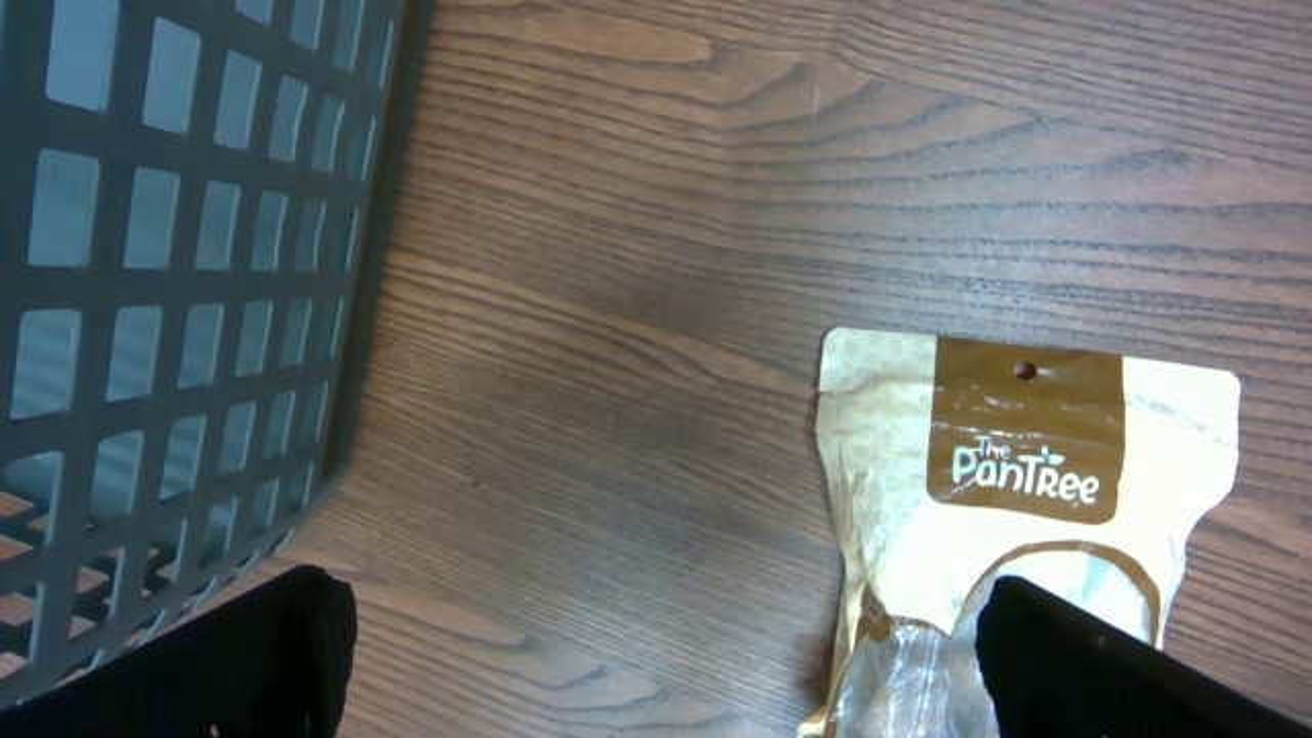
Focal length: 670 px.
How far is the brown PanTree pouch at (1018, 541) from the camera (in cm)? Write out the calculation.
Actual size ~ 13.1 cm
Edge pixels: (837, 532), (1183, 551)
Apparent size = sqrt((1183 - 837)**2 + (551 - 532)**2) = 347 px
Depth = focal length * actual size / apparent size = 670 * 13.1 / 347 = 25.3 cm
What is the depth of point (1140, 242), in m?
0.254
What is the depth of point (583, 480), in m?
0.309
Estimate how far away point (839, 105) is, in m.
0.270
